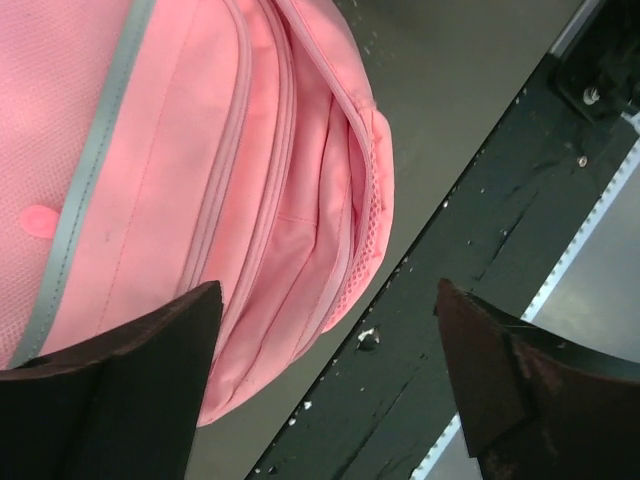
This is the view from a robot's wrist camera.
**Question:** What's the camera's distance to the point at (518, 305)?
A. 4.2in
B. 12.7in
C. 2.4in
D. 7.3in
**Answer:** B.

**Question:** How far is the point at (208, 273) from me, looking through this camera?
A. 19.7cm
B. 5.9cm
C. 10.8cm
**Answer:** A.

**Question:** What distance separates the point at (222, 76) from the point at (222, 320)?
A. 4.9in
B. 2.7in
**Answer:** A.

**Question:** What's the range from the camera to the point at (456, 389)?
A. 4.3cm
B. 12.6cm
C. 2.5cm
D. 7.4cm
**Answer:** B.

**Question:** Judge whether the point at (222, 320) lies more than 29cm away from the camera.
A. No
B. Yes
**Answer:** A.

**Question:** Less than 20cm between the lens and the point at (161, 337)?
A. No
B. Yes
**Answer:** B.

